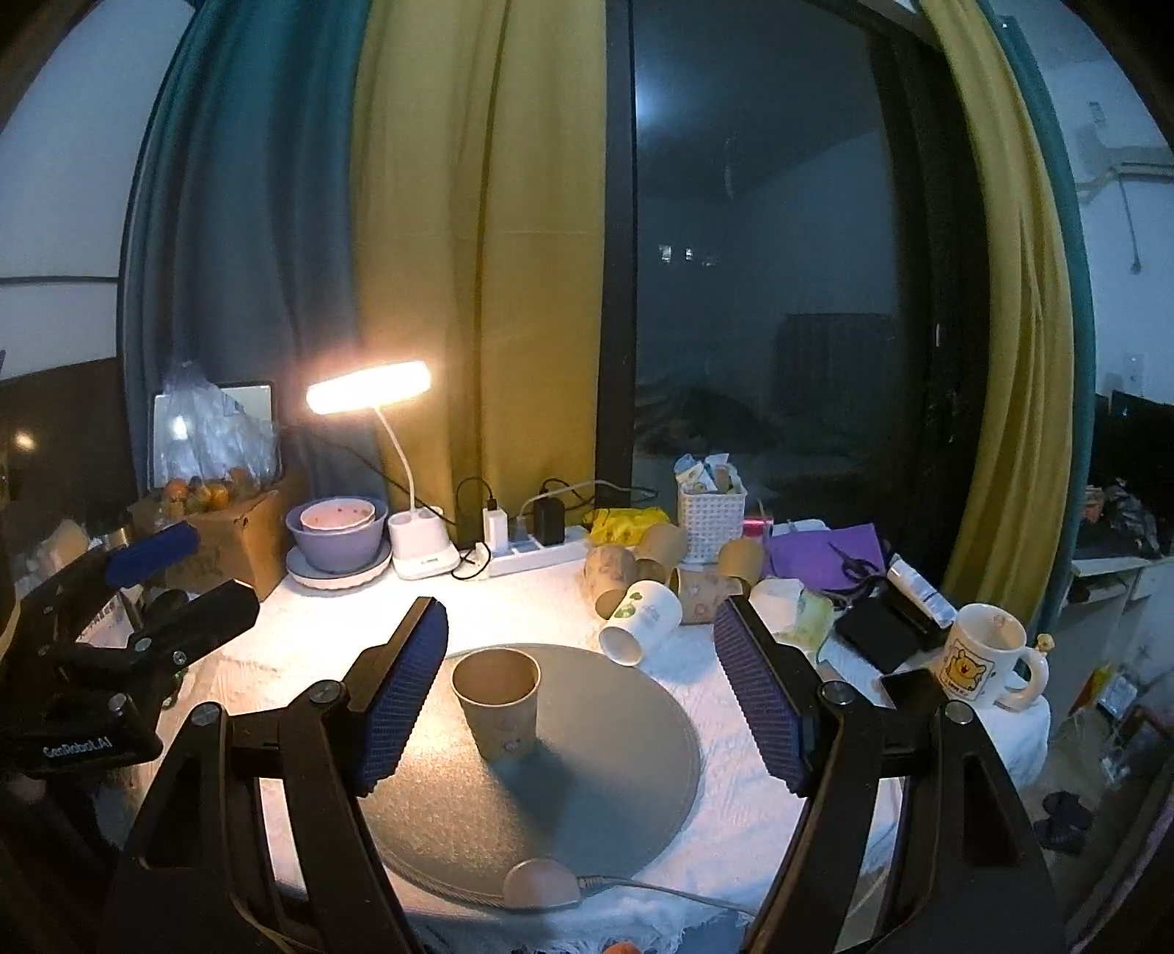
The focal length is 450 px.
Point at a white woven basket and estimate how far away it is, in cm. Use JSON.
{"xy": [711, 518], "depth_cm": 65.9}
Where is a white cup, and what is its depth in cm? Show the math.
Pixel: (646, 614)
Endpoints: (604, 653), (670, 590)
Span in pixels = sqrt((670 - 604)^2 + (653 - 590)^2) = 91 px
True span ≈ 10.1 cm
Distance from the camera = focal length * true span / span in pixels = 450 * 10.1 / 91 = 49.9 cm
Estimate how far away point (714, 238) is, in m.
0.74
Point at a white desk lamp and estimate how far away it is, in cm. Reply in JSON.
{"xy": [422, 548], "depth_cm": 66.7}
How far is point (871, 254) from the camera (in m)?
0.88
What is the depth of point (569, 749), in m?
0.34
